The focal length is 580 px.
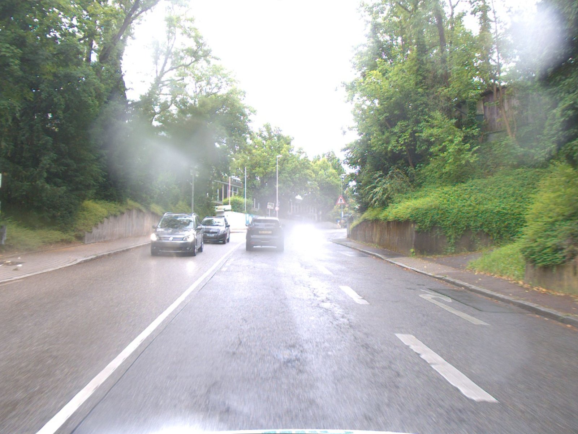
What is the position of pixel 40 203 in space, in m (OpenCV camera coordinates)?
(-9.66, -0.52, 22.51)

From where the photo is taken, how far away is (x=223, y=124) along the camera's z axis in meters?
53.2

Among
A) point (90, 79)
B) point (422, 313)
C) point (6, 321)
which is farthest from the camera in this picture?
point (90, 79)

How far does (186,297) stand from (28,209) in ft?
53.6

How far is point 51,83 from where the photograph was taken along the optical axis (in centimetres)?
2392

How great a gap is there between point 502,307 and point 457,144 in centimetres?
1571

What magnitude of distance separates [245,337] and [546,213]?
973 cm

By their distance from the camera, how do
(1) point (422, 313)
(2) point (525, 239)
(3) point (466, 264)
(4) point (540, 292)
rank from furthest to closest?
(3) point (466, 264) > (2) point (525, 239) > (4) point (540, 292) > (1) point (422, 313)

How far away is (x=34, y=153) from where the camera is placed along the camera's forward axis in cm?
2268

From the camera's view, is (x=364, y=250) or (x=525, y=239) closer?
(x=525, y=239)

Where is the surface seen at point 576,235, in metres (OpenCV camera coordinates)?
(6.10, 0.38, 12.52)

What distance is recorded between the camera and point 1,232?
63.5ft

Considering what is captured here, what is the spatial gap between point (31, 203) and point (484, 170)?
19626 mm

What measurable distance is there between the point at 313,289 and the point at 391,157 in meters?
20.5

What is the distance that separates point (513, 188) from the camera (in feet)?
77.6

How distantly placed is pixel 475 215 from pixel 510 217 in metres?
1.27

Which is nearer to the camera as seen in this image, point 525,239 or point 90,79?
point 525,239

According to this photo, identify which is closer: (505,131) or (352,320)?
(352,320)

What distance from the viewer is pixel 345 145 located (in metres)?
40.1

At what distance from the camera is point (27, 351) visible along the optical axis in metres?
6.49

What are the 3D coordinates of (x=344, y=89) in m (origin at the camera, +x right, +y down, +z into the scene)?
(3.87, -8.45, 40.53)

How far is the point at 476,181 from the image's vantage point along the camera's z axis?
25177mm

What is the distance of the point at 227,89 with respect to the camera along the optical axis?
177 feet
